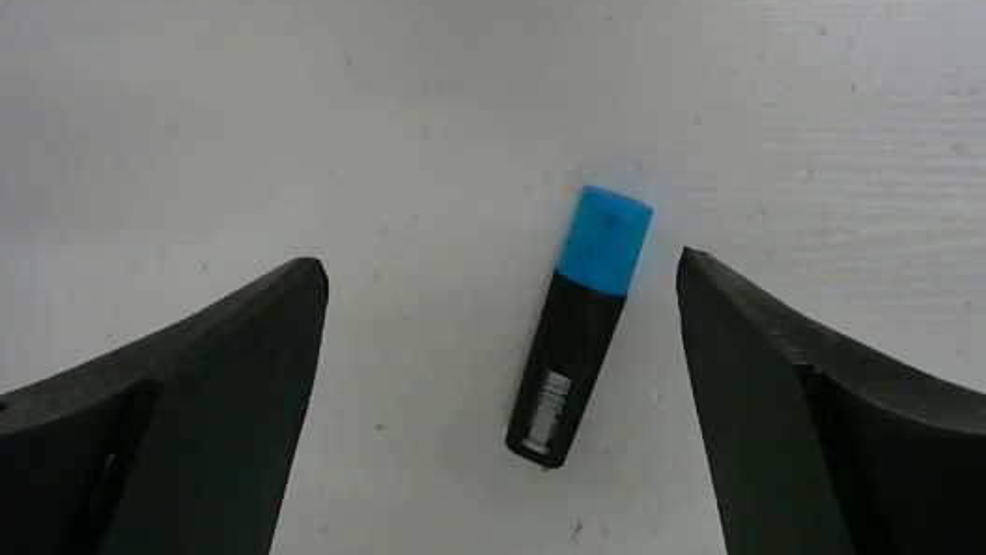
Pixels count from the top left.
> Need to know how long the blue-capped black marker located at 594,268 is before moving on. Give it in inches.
4.1 in
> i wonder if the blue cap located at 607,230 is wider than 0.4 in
yes
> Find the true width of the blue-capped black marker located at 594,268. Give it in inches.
1.0 in
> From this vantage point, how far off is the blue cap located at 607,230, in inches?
10.1 in
